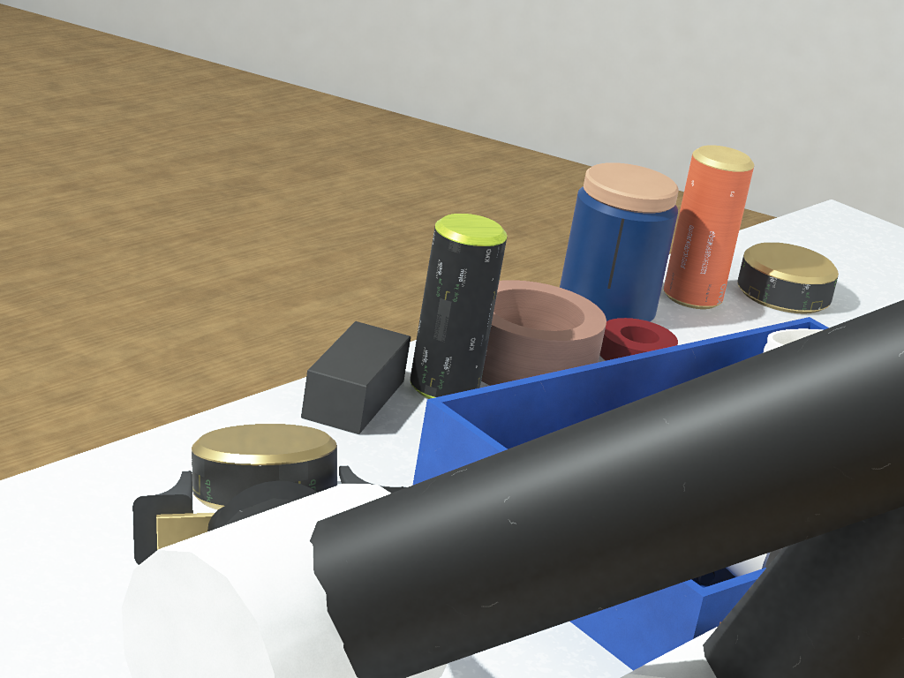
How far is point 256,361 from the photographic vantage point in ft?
11.686

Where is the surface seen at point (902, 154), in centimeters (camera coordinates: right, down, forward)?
(101.7, -41.6, 452.7)

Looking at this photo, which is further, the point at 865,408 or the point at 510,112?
the point at 510,112

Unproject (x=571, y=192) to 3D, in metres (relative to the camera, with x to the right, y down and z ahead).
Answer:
(0.275, -0.336, 4.617)

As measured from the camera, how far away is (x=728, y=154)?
170.0cm

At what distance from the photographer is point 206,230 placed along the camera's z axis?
4.072 m

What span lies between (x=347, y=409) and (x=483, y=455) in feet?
0.543

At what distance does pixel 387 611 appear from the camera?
33.50 inches

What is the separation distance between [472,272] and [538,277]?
268.6 centimetres

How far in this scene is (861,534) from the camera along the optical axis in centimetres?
84.3

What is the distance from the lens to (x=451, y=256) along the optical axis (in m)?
1.440

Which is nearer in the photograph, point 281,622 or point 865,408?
point 865,408

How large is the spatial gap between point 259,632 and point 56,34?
4445mm

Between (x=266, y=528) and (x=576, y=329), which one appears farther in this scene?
(x=576, y=329)

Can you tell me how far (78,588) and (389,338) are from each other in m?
0.374

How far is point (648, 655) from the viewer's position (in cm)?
118.9

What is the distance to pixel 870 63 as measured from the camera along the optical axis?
4.483m
